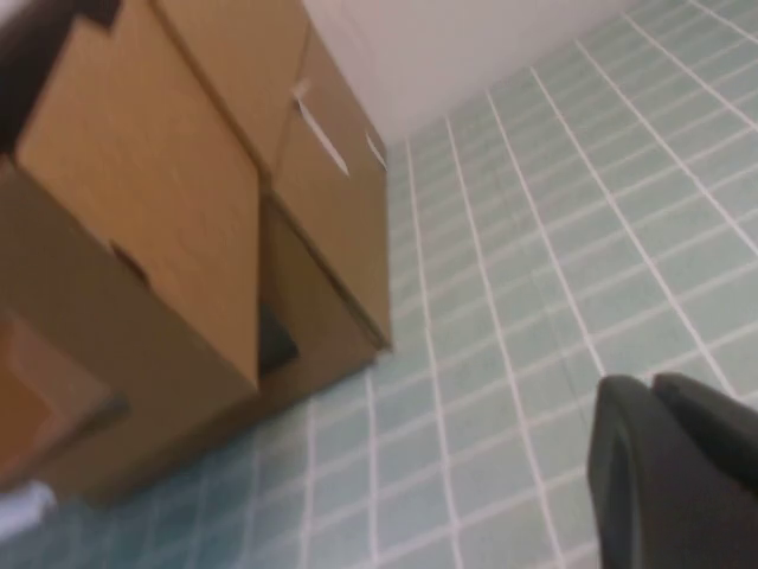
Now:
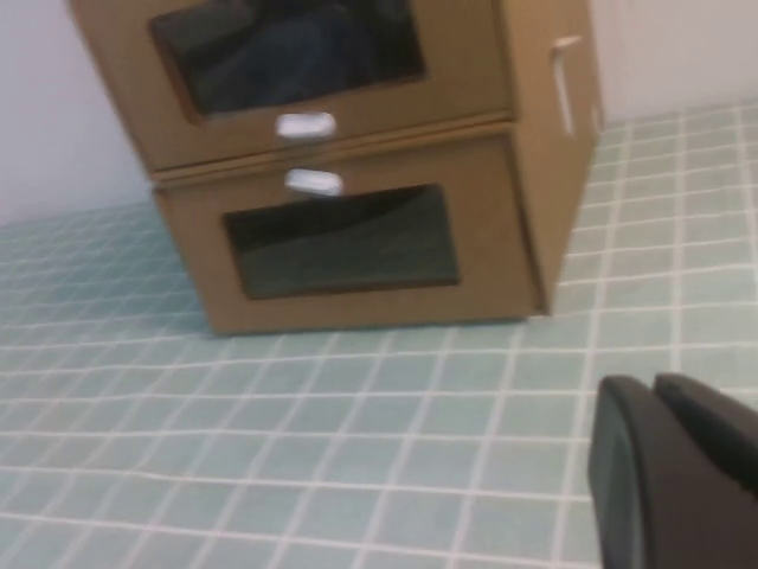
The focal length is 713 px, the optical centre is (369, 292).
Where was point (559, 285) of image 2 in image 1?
[392, 314]
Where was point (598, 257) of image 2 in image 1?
[416, 276]
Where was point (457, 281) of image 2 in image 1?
[296, 353]
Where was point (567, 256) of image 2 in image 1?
[391, 285]
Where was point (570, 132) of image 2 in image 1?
[347, 172]
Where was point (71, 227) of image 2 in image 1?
out of view
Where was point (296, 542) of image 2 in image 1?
out of view
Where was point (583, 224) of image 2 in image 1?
[395, 250]
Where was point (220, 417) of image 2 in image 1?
out of view
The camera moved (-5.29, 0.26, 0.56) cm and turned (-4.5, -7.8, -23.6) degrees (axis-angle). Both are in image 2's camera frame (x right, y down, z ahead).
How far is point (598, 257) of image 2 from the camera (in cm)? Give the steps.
Same point in image 1: (416, 276)
Lens distortion: small
With the camera's turn undone = (416, 276) rotated by (4.5, 7.8, 23.6) degrees = (527, 261)
Shift in x = 527 − 598 = -71 px
Pixels from centre = 527 − 369 = 158 px
Depth = (focal length × move right − pixels from centre × move ahead) / shift = (713 × (-5.29) − 158 × 0.56) / (-71) = (-3771.77 − 88.48) / (-71) = -3860.25 / (-71) = 54.4 cm
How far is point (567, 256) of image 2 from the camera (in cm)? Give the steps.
Same point in image 1: (391, 285)
Lens distortion: small
With the camera's turn undone = (391, 285) rotated by (4.5, 7.8, 23.6) degrees = (499, 259)
Shift in x = 499 − 567 = -68 px
Pixels from centre = 499 − 369 = 130 px
Depth = (focal length × move right − pixels from centre × move ahead) / shift = (713 × (-5.29) − 130 × 0.56) / (-68) = (-3771.77 − 72.8) / (-68) = -3844.57 / (-68) = 56.5 cm
